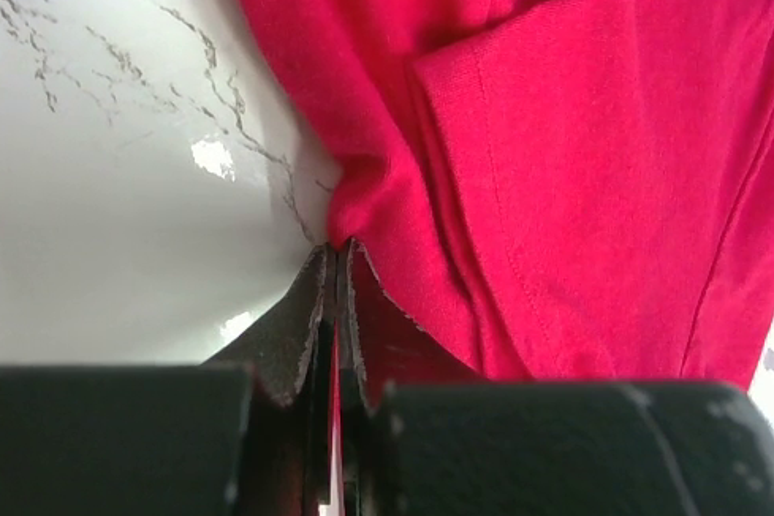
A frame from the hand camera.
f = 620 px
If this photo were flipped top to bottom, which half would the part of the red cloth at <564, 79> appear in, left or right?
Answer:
right
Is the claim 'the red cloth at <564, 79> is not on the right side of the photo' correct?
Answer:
no
